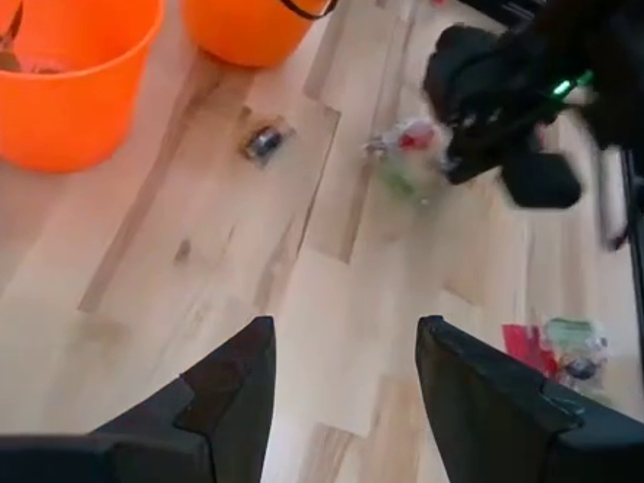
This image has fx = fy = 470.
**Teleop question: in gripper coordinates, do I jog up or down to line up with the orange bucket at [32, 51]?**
up

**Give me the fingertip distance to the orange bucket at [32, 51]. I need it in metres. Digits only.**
0.380

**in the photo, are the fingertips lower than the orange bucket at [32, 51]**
yes

